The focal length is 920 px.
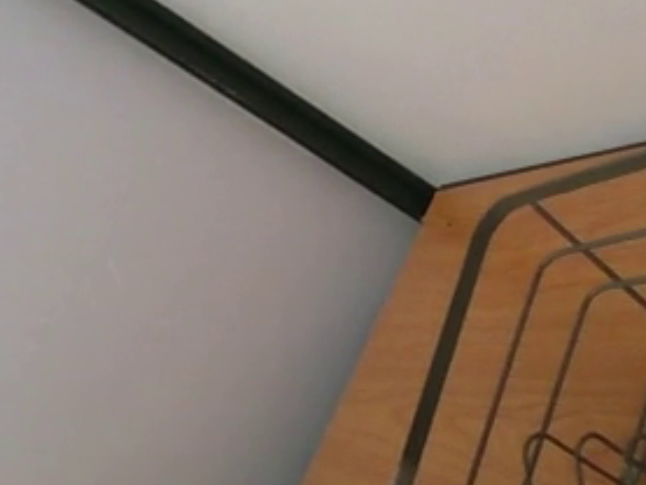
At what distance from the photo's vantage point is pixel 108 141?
770mm

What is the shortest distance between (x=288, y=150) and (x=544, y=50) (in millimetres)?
323

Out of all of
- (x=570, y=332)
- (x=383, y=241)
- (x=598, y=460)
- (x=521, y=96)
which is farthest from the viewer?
(x=383, y=241)

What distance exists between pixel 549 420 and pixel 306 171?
40.0 cm

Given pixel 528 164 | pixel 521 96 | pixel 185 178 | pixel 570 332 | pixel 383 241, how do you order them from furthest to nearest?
pixel 383 241
pixel 185 178
pixel 528 164
pixel 521 96
pixel 570 332

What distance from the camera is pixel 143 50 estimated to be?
78.5 centimetres

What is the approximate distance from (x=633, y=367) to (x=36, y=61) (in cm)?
52.4

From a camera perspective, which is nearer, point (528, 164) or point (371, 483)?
point (371, 483)

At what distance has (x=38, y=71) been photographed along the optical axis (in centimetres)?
75.4

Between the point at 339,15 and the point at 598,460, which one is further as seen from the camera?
the point at 339,15

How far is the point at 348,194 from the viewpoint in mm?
843

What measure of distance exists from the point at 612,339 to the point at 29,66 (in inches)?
19.84

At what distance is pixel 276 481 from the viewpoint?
800 millimetres

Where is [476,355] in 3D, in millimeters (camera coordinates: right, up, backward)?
(104, -76, -603)

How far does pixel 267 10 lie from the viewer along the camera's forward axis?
68.9cm

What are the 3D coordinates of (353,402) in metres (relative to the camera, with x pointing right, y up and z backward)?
(0.025, -0.128, -0.727)

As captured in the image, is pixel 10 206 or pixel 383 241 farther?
pixel 383 241

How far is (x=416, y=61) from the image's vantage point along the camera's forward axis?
64.5 centimetres

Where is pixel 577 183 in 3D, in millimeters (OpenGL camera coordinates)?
(125, 29, -440)

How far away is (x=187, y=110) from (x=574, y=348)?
0.415 meters

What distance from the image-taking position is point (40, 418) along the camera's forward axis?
28.94 inches

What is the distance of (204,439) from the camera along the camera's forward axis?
30.70 inches

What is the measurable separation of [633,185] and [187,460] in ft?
1.431
